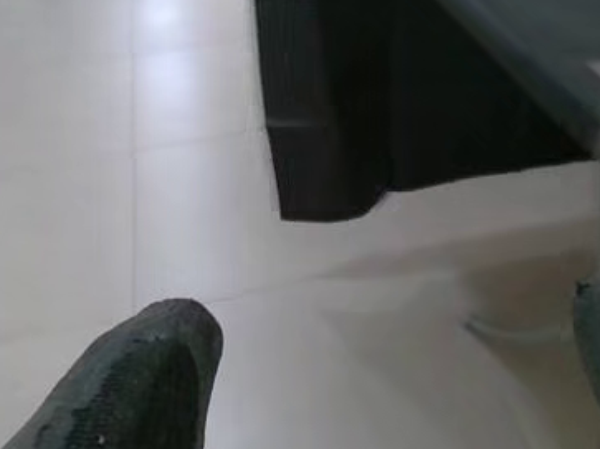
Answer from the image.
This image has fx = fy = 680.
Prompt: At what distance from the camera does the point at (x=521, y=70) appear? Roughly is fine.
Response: ~329 millimetres

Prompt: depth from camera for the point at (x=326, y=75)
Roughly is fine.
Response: ~809 millimetres

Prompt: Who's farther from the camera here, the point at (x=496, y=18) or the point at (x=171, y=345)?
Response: the point at (x=496, y=18)

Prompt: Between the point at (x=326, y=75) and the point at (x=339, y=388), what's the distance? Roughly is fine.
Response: ~437 millimetres

